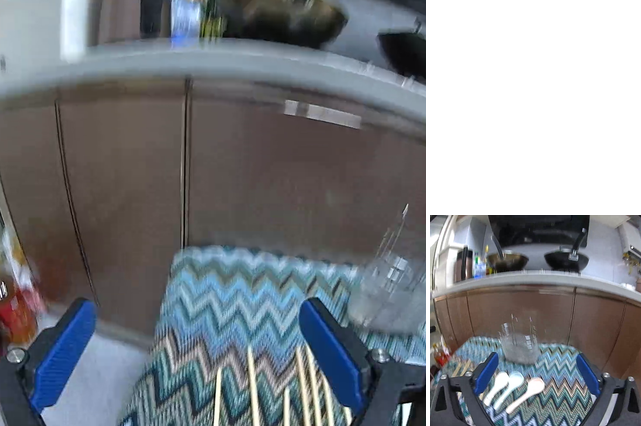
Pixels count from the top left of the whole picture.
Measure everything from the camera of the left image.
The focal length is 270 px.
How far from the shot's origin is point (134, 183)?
0.466m

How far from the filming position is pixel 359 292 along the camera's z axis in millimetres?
333

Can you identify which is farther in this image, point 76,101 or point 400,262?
point 76,101

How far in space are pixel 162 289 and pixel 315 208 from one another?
1.258 feet

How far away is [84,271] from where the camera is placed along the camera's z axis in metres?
0.627

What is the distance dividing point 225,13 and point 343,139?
1.319 feet

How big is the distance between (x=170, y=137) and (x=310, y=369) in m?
0.393

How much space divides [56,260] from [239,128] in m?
0.601

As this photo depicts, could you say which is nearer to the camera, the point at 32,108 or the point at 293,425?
the point at 293,425

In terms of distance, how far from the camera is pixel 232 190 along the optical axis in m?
0.433

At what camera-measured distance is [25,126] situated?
450mm

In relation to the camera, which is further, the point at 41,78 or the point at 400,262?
the point at 41,78

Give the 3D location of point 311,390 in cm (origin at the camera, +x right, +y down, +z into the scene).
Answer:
(12.2, 20.8, 24.8)

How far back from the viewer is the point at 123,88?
0.382 metres

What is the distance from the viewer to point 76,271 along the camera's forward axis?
0.638 metres

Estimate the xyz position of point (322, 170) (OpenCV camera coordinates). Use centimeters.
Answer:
(16.9, -6.7, 38.2)

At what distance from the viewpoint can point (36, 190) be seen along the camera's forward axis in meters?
0.529

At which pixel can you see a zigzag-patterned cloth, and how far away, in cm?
[235,305], 36.6 cm
